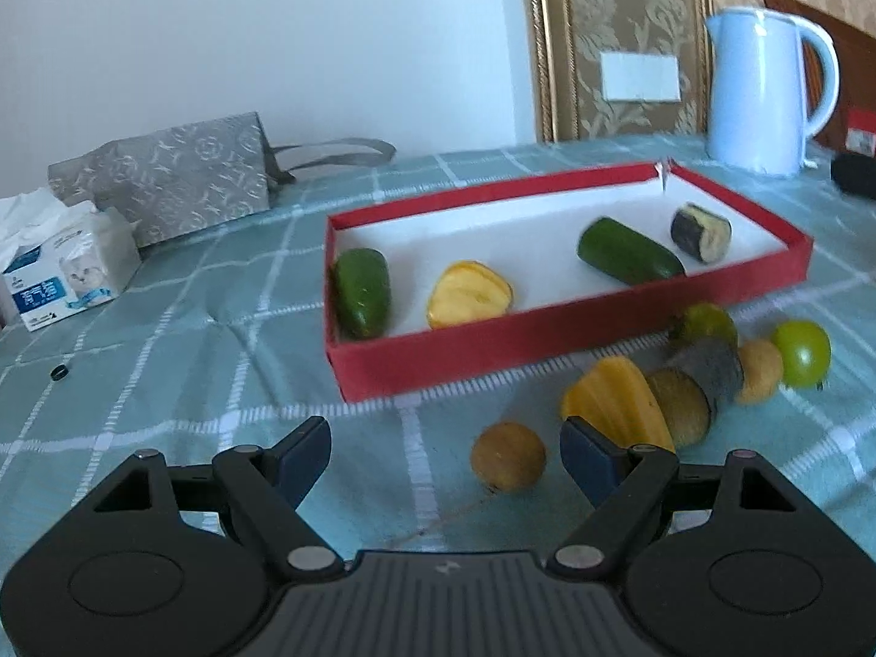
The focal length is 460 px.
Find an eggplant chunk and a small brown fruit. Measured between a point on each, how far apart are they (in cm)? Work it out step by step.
Eggplant chunk: at (700, 233), depth ≈ 27.5 cm
Small brown fruit: at (508, 456), depth ≈ 15.4 cm
Offset in the image plane ≈ 18.5 cm
Depth offset = 27.5 − 15.4 = 12.1 cm
Total distance = √(offset in the image plane² + depth offset²) = √(18.5² + 12.1²) = 22.1 cm
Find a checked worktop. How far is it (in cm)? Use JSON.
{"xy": [177, 372], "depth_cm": 24.5}
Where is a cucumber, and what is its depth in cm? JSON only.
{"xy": [629, 251], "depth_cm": 26.5}
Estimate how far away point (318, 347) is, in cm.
25.6
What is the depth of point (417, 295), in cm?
28.9
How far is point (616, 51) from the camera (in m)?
0.673
